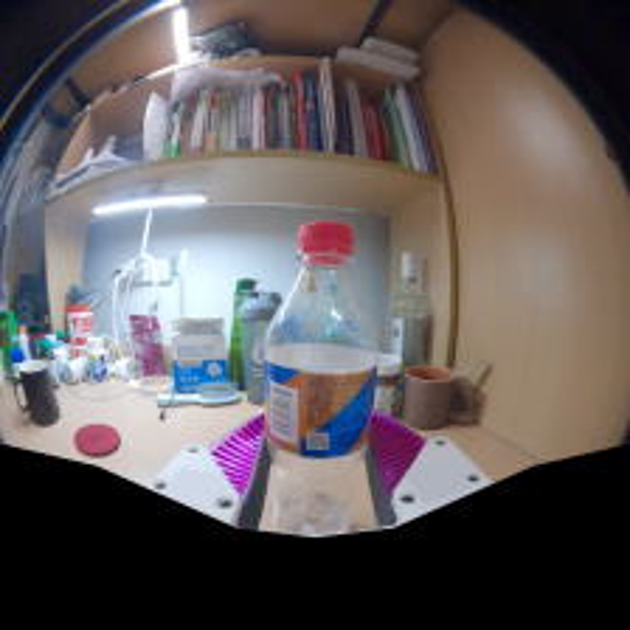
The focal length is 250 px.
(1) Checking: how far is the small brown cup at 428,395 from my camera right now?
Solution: Looks like 364 millimeters.
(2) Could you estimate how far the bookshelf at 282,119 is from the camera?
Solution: Roughly 392 millimeters.
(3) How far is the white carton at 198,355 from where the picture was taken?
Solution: Maybe 483 millimeters.
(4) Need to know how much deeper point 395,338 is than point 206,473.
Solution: by 443 millimeters
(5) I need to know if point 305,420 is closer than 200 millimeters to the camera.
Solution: Yep
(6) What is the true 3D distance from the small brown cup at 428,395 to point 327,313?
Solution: Approximately 348 millimeters.
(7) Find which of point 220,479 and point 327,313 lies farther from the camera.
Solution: Point 327,313, by depth.
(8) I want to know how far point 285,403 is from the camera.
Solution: The camera is 99 millimeters from point 285,403.
